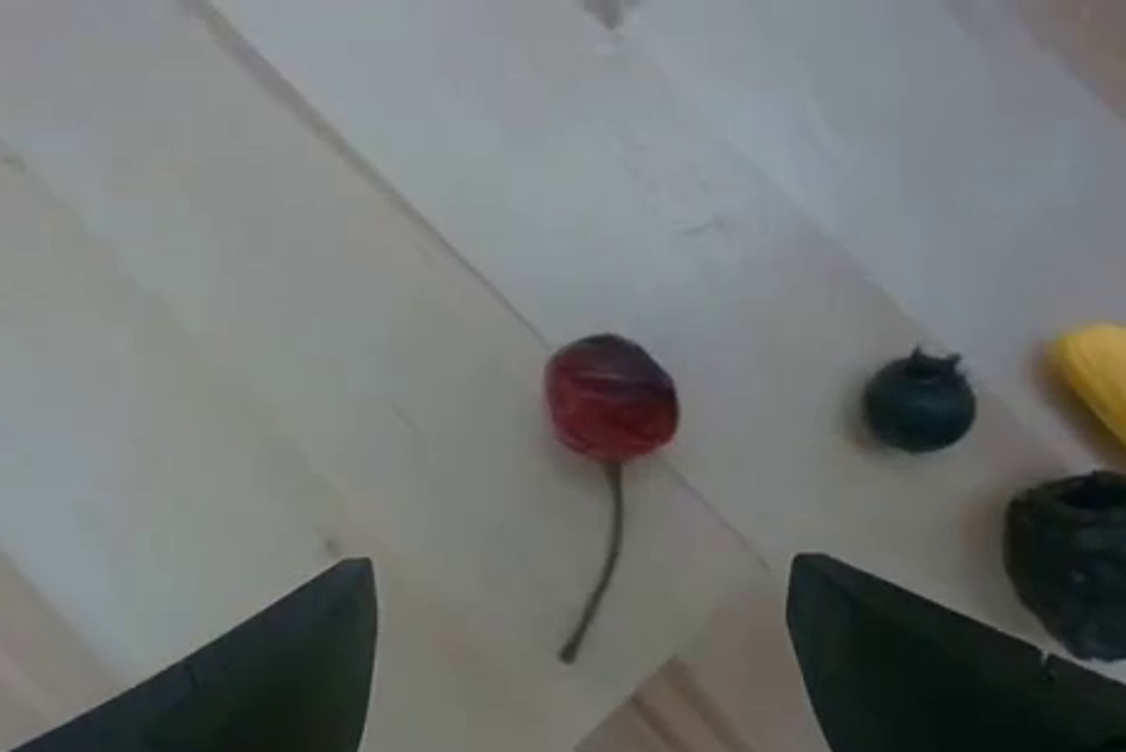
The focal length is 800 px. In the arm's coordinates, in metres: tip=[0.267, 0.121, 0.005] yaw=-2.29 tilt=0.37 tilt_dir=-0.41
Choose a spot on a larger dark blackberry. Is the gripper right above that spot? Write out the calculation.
Larger dark blackberry: pixel (1102, 560)
Going straight down, the gripper lands at: (588, 561)
Offset right in the picture ~ 0.069 m
Offset up in the picture ~ 0.005 m
Picture right, in the arm's axes = (cos(yaw), sin(yaw)) = (cos(-2.29), sin(-2.29)) = (-0.659, -0.752)
Picture up, in the arm's axes = (-sin(yaw), cos(yaw)) = (0.752, -0.659)
Move = offset right * picture right + offset up * picture up = 0.069 * (-0.659, -0.752) + 0.005 * (0.752, -0.659) = (-0.042, -0.055) m
New position = tip + move = (0.267, 0.121) + (-0.042, -0.055) = (0.225, 0.066) m
Length of the move = sqrt((-0.042)**2 + (-0.055)**2) = 0.069 m
Lined up (within 0.02 m)? 0.069 >= 0.02, so no
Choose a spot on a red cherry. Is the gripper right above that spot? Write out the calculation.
Red cherry: pixel (609, 398)
Going straight down, the gripper lands at: (588, 561)
Offset right in the picture ~ 0.003 m
Offset up in the picture ~ 0.025 m
Picture right, in the arm's axes = (cos(yaw), sin(yaw)) = (cos(-2.29), sin(-2.29)) = (-0.659, -0.752)
Picture up, in the arm's axes = (-sin(yaw), cos(yaw)) = (0.752, -0.659)
Move = offset right * picture right + offset up * picture up = 0.003 * (-0.659, -0.752) + 0.025 * (0.752, -0.659) = (0.017, -0.019) m
New position = tip + move = (0.267, 0.121) + (0.017, -0.019) = (0.284, 0.102) m
Length of the move = sqrt(0.017**2 + (-0.019)**2) = 0.025 m
Lined up (within 0.02 m)? 0.025 >= 0.02, so no
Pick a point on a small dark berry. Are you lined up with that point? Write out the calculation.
Small dark berry: pixel (920, 403)
Going straight down, the gripper lands at: (588, 561)
Offset right in the picture ~ 0.049 m
Offset up in the picture ~ 0.026 m
Picture right, in the arm's axes = (cos(yaw), sin(yaw)) = (cos(-2.29), sin(-2.29)) = (-0.659, -0.752)
Picture up, in the arm's axes = (-sin(yaw), cos(yaw)) = (0.752, -0.659)
Move = offset right * picture right + offset up * picture up = 0.049 * (-0.659, -0.752) + 0.026 * (0.752, -0.659) = (-0.013, -0.054) m
New position = tip + move = (0.267, 0.121) + (-0.013, -0.054) = (0.254, 0.067) m
Length of the move = sqrt((-0.013)**2 + (-0.054)**2) = 0.056 m
Lined up (within 0.02 m)? 0.056 >= 0.02, so no
